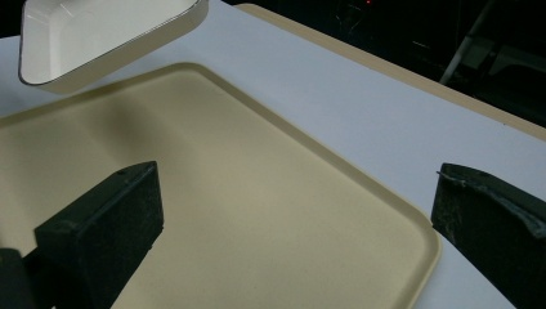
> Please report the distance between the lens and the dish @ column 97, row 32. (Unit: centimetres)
24.8 centimetres
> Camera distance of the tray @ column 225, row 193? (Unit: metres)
0.252 metres
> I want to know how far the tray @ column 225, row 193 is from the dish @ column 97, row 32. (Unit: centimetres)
18.4 centimetres
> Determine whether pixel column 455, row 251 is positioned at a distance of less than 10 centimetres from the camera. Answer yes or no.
no
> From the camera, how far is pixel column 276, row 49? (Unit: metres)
0.477 metres
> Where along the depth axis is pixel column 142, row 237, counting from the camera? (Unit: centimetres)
7.9 centimetres
